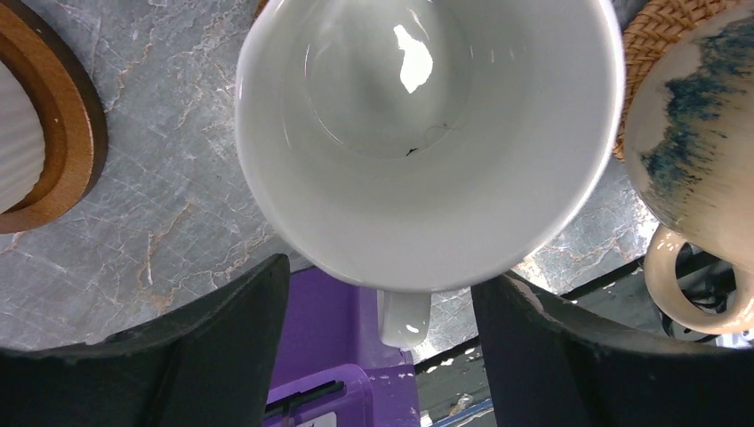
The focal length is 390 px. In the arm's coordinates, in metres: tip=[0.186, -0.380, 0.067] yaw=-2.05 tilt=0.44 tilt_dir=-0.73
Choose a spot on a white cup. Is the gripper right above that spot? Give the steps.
White cup: pixel (428, 108)
Where the gripper would land: (378, 262)
Offset right in the picture ≈ 0.027 m
Offset up in the picture ≈ 0.049 m
Picture right, in the arm's axes = (cos(yaw), sin(yaw)) = (cos(-2.05), sin(-2.05)) = (-0.461, -0.887)
Picture up, in the arm's axes = (-sin(yaw), cos(yaw)) = (0.887, -0.461)
Move = offset right · picture right + offset up · picture up = 0.027 · (-0.461, -0.887) + 0.049 · (0.887, -0.461) = (0.031, -0.047) m
Goal = tip + move = (0.186, -0.380) + (0.031, -0.047) = (0.217, -0.427) m
Length of the move = √(0.031² + (-0.047)²) = 0.056 m
Lined up (within 0.02 m)? 0.056 ≥ 0.02, so no
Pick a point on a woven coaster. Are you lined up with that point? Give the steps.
Woven coaster: pixel (669, 18)
Where the gripper would land: (378, 262)
Offset right in the picture ≈ 0.134 m
Offset up in the picture ≈ 0.085 m
Picture right, in the arm's axes = (cos(yaw), sin(yaw)) = (cos(-2.05), sin(-2.05)) = (-0.461, -0.887)
Picture up, in the arm's axes = (-sin(yaw), cos(yaw)) = (0.887, -0.461)
Move = offset right · picture right + offset up · picture up = 0.134 · (-0.461, -0.887) + 0.085 · (0.887, -0.461) = (0.014, -0.158) m
Goal = tip + move = (0.186, -0.380) + (0.014, -0.158) = (0.200, -0.538) m
Length of the move = √(0.014² + (-0.158)²) = 0.159 m
Lined up (within 0.02 m)? 0.159 ≥ 0.02, so no
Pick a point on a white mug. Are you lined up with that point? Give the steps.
White mug: pixel (689, 124)
Where the gripper would land: (378, 262)
Offset right in the picture ≈ 0.107 m
Offset up in the picture ≈ 0.052 m
Picture right, in the arm's axes = (cos(yaw), sin(yaw)) = (cos(-2.05), sin(-2.05)) = (-0.461, -0.887)
Picture up, in the arm's axes = (-sin(yaw), cos(yaw)) = (0.887, -0.461)
Move = offset right · picture right + offset up · picture up = 0.107 · (-0.461, -0.887) + 0.052 · (0.887, -0.461) = (-0.003, -0.119) m
Goal = tip + move = (0.186, -0.380) + (-0.003, -0.119) = (0.183, -0.499) m
Length of the move = √((-0.003)² + (-0.119)²) = 0.119 m
Lined up (within 0.02 m)? 0.119 ≥ 0.02, so no
